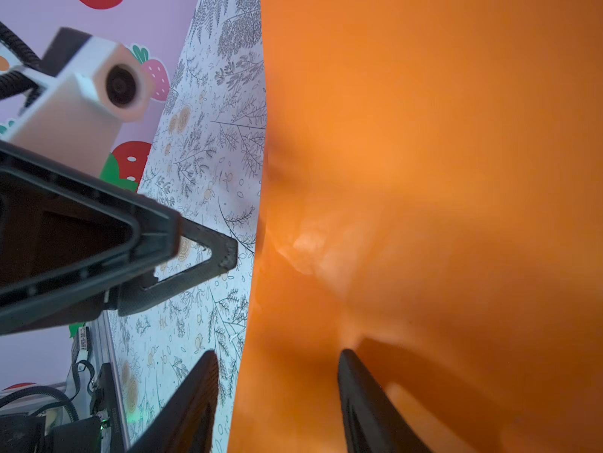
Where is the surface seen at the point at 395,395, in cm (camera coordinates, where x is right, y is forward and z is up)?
(3.6, 10.5, -6.2)

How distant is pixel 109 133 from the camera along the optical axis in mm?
112

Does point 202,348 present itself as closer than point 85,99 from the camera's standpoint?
No

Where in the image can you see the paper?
(429, 196)

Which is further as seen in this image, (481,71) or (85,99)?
(85,99)

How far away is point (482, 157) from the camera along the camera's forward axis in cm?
7.5

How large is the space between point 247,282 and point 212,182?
122mm

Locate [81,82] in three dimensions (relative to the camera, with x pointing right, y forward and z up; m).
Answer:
(-0.093, 0.097, 0.057)

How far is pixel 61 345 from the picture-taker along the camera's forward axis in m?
0.522

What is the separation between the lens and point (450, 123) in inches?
3.14

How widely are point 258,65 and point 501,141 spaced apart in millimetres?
237

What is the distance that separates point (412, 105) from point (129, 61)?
11.9 centimetres

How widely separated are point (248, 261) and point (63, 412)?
0.415 m

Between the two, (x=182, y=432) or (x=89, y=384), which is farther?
(x=89, y=384)

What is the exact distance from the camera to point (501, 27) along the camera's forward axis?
0.253ft

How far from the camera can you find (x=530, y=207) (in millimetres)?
70

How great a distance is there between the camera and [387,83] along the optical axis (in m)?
0.090

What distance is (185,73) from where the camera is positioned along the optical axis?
38.1 centimetres
